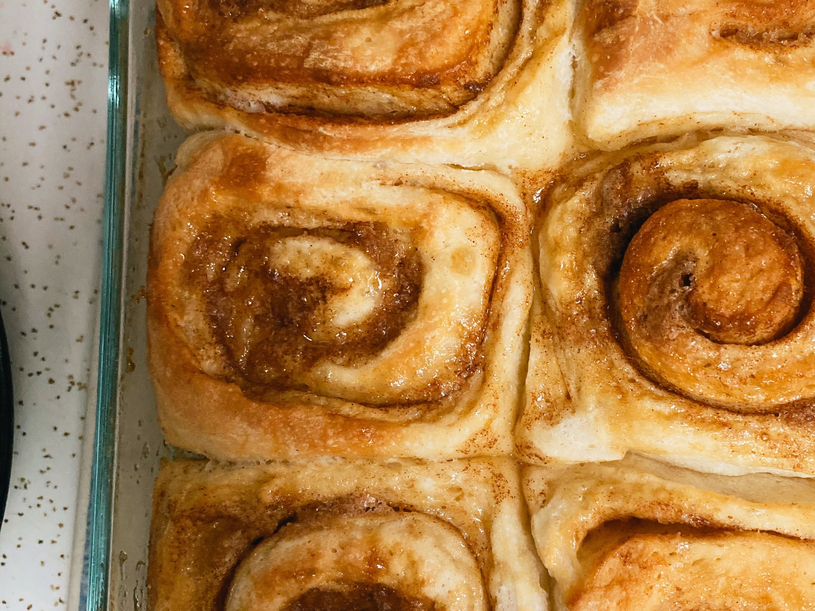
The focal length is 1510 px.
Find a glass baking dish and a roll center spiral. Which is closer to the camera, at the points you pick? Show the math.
Glass baking dish: pixel (140, 460), depth: about 37.3 cm
Roll center spiral: pixel (711, 275), depth: about 32.7 cm
Depths: 32.7 < 37.3
Answer: roll center spiral
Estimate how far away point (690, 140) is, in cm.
34.8
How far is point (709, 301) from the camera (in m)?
0.327
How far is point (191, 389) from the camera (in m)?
0.340
